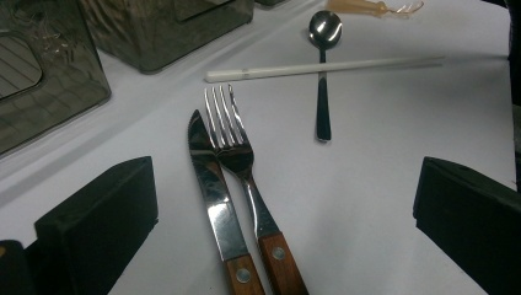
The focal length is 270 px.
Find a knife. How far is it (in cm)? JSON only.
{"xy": [240, 267], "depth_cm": 11.9}
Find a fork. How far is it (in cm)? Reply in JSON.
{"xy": [230, 143], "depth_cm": 17.5}
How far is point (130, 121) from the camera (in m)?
0.18
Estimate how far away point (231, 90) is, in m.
0.21
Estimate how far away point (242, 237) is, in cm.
13.2
